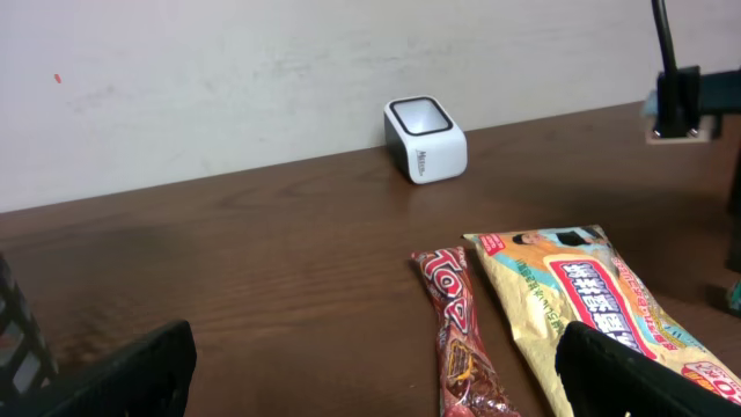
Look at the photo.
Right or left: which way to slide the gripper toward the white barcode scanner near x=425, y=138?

right

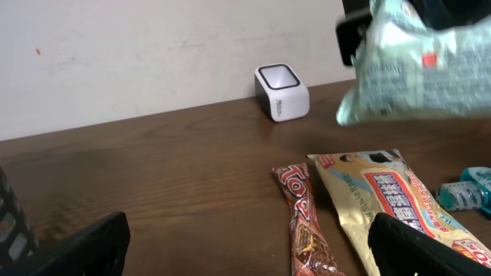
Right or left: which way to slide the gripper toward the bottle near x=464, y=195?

right

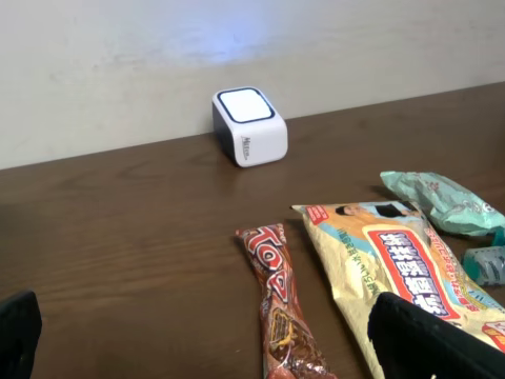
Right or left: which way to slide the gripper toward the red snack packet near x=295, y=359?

right

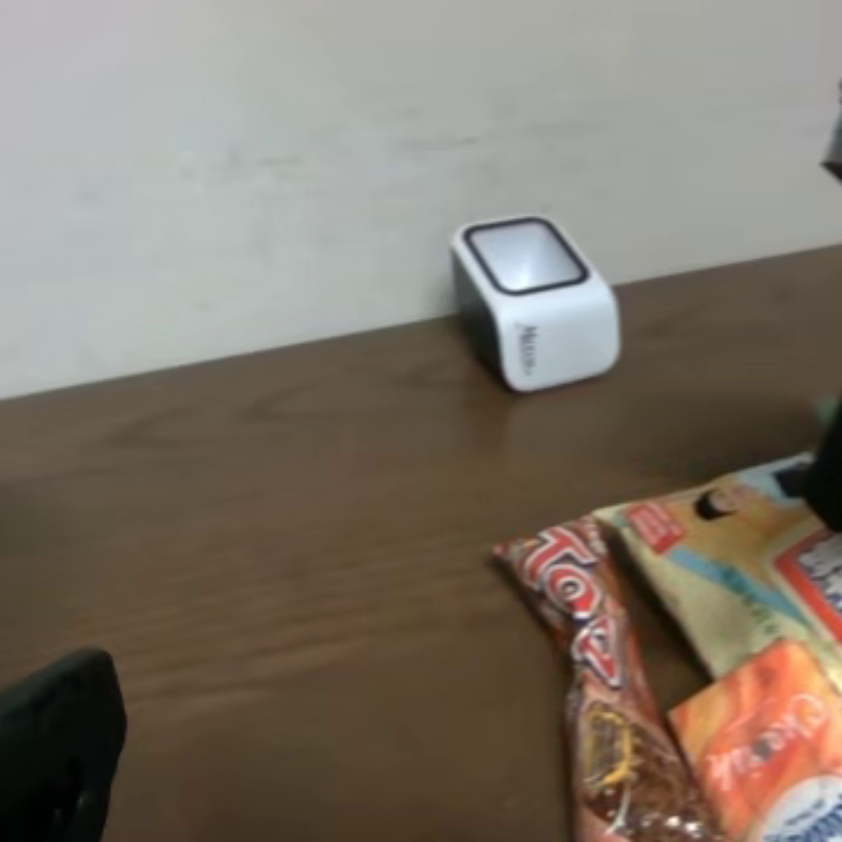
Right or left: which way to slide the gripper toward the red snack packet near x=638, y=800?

right

